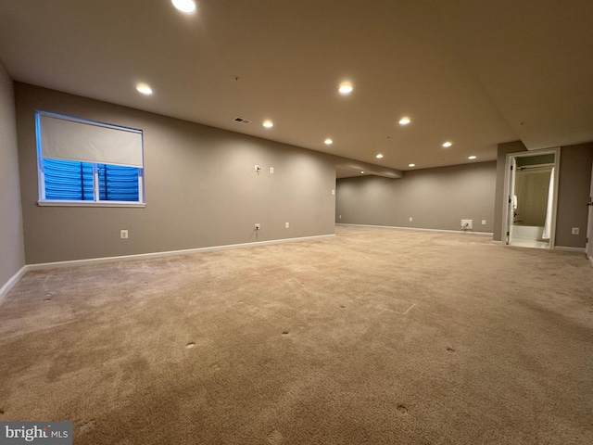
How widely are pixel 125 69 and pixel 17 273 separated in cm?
277

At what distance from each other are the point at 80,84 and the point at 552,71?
5.38 metres

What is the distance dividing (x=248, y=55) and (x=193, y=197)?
2.83m

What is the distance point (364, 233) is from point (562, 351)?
22.5 feet

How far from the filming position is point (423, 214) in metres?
9.26

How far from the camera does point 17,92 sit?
120 inches

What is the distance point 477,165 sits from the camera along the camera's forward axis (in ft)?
26.2

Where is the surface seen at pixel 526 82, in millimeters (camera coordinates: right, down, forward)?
(2367, -1443, 2398)

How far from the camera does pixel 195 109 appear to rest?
3.87 meters

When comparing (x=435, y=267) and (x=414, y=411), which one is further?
(x=435, y=267)

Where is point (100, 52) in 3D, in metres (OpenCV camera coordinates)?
(-2.05, -1.78, 2.44)

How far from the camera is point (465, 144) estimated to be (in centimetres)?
584

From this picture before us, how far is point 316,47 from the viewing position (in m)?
2.33

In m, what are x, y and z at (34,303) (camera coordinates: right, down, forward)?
(-2.42, 0.75, 2.16)

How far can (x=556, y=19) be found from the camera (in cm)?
160

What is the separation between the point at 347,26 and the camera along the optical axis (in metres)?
2.05

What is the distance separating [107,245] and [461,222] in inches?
397

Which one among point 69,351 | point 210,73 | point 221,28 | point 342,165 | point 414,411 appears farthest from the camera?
point 342,165

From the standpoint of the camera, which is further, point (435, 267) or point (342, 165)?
point (342, 165)

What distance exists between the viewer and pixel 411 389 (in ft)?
3.78

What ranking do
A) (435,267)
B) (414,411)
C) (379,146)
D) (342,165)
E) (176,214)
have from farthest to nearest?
(342,165) > (379,146) > (176,214) > (435,267) > (414,411)

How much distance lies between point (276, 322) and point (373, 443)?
105 centimetres
